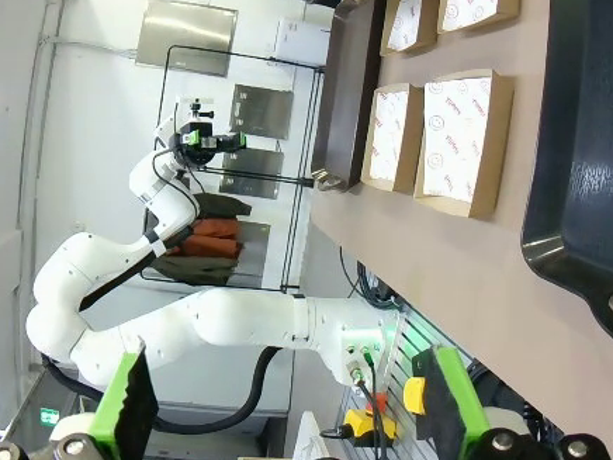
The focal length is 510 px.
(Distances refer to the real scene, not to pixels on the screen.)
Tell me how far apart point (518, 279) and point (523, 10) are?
260mm

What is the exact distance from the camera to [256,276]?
14.987 ft

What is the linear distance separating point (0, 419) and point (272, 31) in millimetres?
4153

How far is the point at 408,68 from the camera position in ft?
2.343

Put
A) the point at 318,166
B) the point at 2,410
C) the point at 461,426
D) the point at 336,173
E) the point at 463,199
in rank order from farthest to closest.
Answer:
the point at 2,410
the point at 318,166
the point at 336,173
the point at 463,199
the point at 461,426

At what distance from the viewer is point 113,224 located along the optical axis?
4.316 metres

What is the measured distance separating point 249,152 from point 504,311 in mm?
4113

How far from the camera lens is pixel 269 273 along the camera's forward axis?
4.584m

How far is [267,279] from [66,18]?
9.860 feet

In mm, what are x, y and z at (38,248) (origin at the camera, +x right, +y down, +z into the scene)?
(-2443, 178, 4216)

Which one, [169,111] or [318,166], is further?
[169,111]

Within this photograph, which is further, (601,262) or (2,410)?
(2,410)

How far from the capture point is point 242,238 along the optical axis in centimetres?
451.3

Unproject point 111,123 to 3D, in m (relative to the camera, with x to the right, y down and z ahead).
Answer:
(-1.694, -0.932, 4.154)

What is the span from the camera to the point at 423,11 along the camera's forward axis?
0.613 metres

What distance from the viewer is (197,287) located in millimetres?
4364

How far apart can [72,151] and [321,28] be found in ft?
8.101

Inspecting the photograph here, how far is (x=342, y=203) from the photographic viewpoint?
0.954m

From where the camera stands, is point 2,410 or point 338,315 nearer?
point 338,315

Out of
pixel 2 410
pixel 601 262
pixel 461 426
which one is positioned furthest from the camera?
pixel 2 410

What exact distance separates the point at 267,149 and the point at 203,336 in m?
3.644

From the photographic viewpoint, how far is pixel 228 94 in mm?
4296

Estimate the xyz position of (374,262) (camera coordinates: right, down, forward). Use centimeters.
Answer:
(10.4, 4.9, 77.0)
